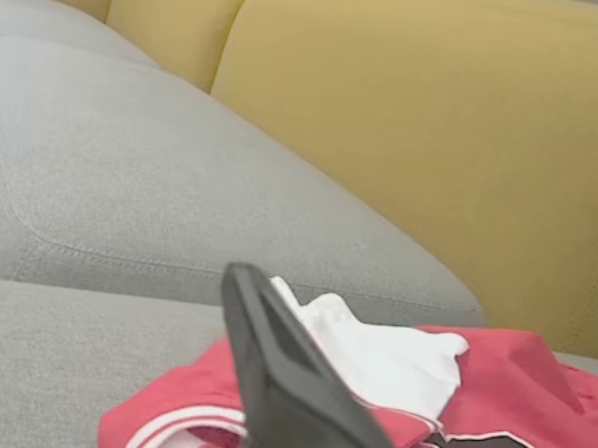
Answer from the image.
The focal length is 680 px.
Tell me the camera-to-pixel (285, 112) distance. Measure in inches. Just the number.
53.9
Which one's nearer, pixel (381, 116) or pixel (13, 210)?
pixel (13, 210)
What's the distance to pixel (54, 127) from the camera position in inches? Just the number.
30.8
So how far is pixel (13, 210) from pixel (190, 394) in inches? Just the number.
16.2
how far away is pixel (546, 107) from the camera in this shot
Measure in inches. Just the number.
35.0
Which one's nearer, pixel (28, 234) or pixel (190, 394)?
pixel (190, 394)
